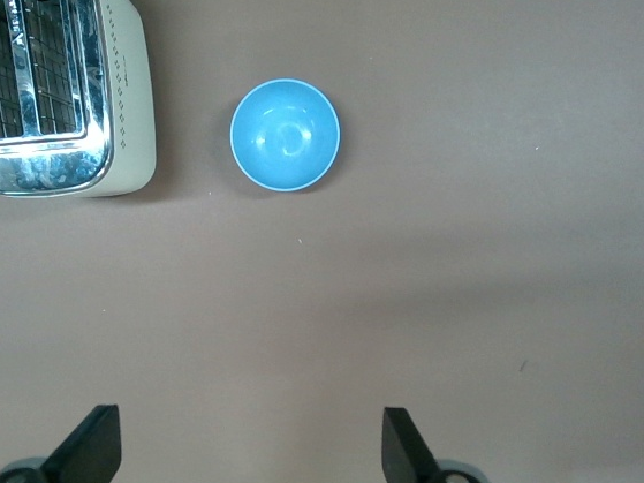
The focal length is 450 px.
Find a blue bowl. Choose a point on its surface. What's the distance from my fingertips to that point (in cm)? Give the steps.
Where the fingertips would meet: pixel (250, 434), depth ≈ 16.4 cm
Blue bowl: pixel (283, 133), depth ≈ 58.6 cm
Forward = object depth - fingertip depth = 58.6 - 16.4 = 42.2 cm
Right of the fingertips ≈ 1.7 cm
Down from the fingertips ≈ -23.6 cm
Distance = √(forward² + right² + down²) = √(42.2² + 1.7² + (-23.6)²) = 48.4 cm
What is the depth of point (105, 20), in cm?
42.8
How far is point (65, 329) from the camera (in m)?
0.646
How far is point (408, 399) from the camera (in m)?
0.657
